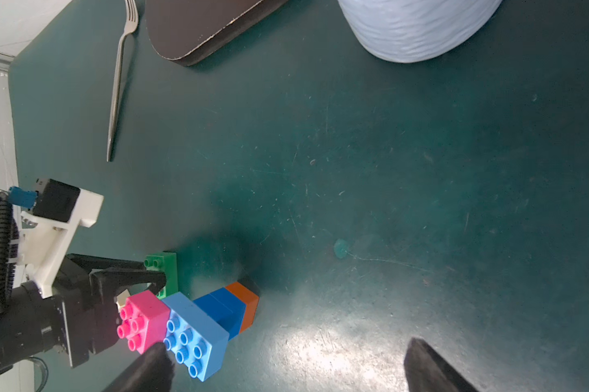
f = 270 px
Does the thin silver metal fork at pixel (x=121, y=60) appear somewhere other than right of the photo's centre? Answer in JSON. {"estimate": "yes"}
Suppose the partly built spoon at pixel (x=193, y=326) were carried across to the other side of the gripper. Would the gripper then be to the left of it, as the camera sees it? Answer in JSON. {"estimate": "yes"}
To make 'the thin silver metal fork at pixel (x=121, y=60) is ___ the camera than the partly built spoon at pixel (x=193, y=326)' true, which would you put in the blank, closer to or farther from? Answer in JSON. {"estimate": "farther from"}
